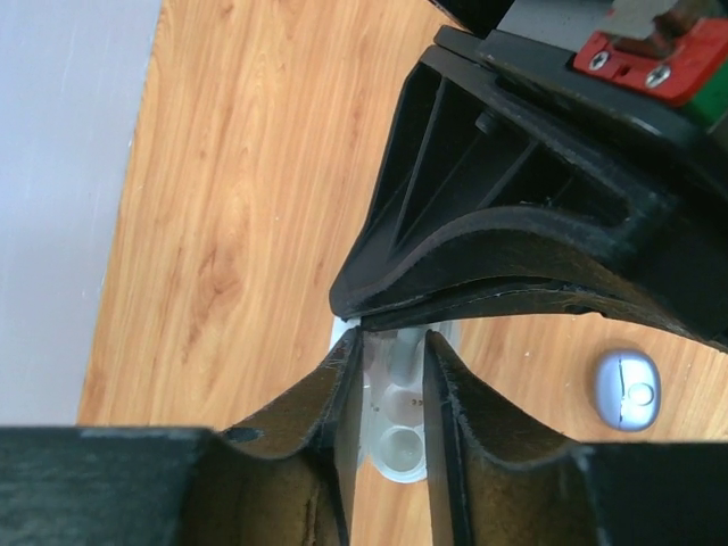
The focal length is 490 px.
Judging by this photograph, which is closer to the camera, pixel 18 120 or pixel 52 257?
pixel 18 120

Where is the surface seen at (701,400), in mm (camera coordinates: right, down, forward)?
(260, 99, 358)

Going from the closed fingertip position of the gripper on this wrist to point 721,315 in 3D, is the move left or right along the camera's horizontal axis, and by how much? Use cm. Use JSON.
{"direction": "right", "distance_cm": 3.3}

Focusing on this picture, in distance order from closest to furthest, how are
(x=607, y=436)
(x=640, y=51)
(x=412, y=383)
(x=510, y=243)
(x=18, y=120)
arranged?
1. (x=640, y=51)
2. (x=510, y=243)
3. (x=412, y=383)
4. (x=607, y=436)
5. (x=18, y=120)

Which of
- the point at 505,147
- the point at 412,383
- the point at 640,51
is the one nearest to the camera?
the point at 640,51

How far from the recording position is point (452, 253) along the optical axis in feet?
0.321

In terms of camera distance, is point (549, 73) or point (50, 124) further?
point (50, 124)

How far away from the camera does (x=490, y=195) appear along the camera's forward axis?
90mm

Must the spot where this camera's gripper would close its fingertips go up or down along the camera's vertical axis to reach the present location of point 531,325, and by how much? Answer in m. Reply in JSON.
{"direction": "down", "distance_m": 0.026}

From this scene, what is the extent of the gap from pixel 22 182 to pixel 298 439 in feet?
1.695

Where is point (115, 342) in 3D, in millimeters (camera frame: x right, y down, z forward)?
(-280, 79, 573)

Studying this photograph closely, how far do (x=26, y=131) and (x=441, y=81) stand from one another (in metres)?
0.479

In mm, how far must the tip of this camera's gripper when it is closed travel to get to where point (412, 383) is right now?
21

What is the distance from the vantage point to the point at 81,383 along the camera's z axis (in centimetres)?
58.9

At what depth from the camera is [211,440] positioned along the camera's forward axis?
35 millimetres

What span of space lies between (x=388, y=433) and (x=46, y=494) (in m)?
0.137

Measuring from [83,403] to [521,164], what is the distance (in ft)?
2.106

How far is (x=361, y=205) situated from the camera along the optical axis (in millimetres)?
462

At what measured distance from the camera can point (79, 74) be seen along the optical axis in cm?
49.4

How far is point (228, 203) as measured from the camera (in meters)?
0.516

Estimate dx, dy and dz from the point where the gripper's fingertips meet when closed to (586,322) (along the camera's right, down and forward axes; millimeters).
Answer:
(172, 21, 239)

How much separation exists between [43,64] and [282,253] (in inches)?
10.64

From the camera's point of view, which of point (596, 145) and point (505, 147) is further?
point (505, 147)

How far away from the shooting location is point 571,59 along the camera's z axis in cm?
6.6

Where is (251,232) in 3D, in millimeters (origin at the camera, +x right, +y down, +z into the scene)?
(-112, -41, 506)

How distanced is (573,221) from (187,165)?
52.8cm

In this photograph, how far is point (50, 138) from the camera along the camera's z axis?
0.485 metres
